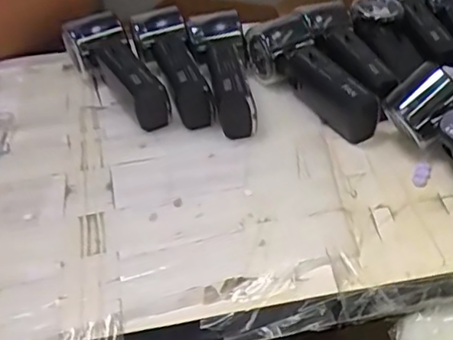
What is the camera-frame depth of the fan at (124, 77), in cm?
54.9
